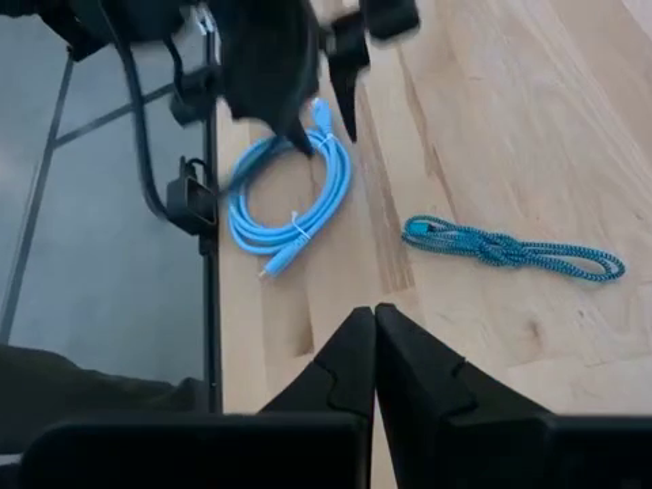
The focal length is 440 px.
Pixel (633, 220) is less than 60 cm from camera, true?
Yes.
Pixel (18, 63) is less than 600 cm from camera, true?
Yes.
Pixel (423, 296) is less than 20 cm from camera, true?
No.
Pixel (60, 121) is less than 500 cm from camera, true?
Yes.
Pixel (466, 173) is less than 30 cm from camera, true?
No.
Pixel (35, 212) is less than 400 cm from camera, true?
Yes.
